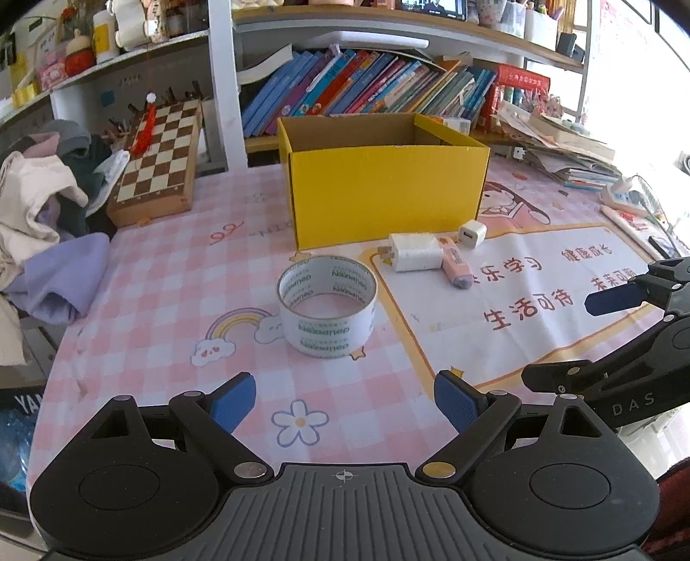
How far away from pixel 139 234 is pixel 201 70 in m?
0.544

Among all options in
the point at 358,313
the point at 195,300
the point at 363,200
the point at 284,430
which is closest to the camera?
the point at 284,430

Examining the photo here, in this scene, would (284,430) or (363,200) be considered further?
(363,200)

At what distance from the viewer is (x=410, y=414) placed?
0.721ft

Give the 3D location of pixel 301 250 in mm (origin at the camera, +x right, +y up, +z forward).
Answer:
(-51, 54, 368)

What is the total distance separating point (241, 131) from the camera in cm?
53.8

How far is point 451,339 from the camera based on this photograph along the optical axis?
0.890 ft

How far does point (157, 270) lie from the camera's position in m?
0.346

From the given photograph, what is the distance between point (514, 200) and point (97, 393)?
0.646m

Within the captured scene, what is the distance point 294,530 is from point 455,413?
0.280ft

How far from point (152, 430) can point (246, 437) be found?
0.459 ft

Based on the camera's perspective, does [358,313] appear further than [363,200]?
No

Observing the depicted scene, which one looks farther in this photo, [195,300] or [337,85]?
[337,85]

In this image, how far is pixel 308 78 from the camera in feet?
1.868

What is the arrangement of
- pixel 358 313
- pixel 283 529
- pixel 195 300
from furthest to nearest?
pixel 195 300
pixel 358 313
pixel 283 529

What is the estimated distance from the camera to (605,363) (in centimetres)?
11.4

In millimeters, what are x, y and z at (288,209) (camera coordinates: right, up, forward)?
(-83, 129, 450)

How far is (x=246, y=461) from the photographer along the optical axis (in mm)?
63

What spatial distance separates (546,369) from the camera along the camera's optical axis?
15.7cm

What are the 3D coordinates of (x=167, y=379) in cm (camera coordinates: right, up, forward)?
(-15.1, -6.9, 23.7)

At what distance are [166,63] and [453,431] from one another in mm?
980

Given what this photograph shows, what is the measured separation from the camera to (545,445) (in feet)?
0.200

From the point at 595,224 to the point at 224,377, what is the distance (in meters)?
0.638
